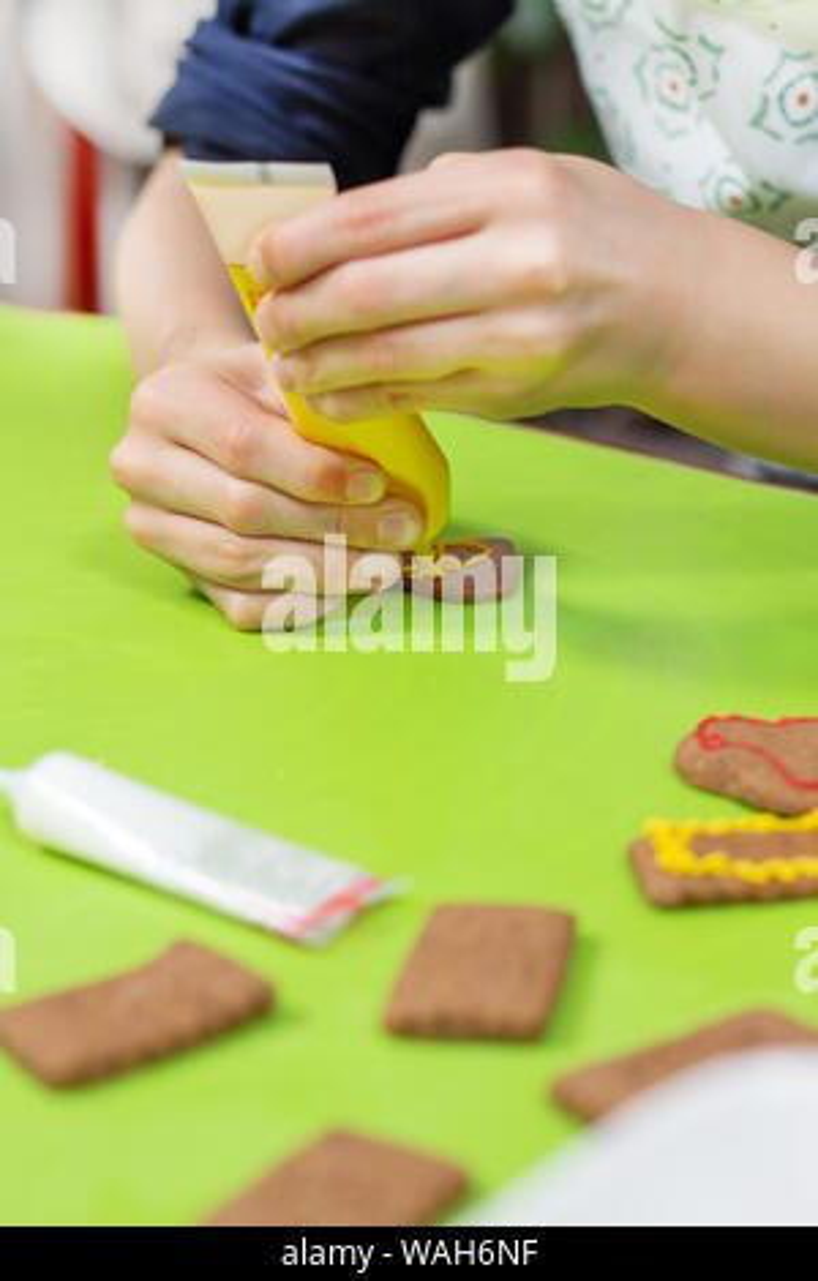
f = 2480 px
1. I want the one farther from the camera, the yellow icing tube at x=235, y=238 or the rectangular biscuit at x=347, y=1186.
The yellow icing tube.
